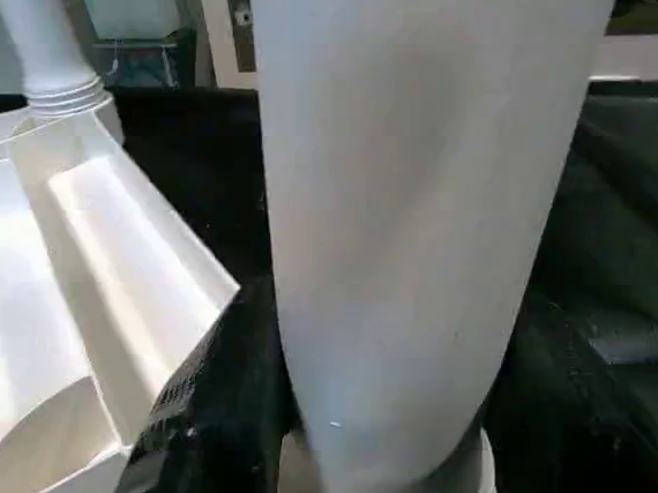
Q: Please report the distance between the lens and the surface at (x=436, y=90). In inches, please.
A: Approximately 1.9in.
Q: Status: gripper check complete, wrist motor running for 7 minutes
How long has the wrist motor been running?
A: 7 minutes
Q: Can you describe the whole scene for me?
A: A big, smooth, pale column-like shape fills the middle of the view, narrowing toward the bottom. To the left is a white angular piece with raised walls and a ridged tube joined to its top, and dark black material lies behind both. Some blurry household or workshop items show along the top edge.
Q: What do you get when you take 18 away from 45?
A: Taking 18 away from 45 leaves 27.
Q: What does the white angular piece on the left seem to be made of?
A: It looks like it is made of white plastic.
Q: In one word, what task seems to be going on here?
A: Unclear
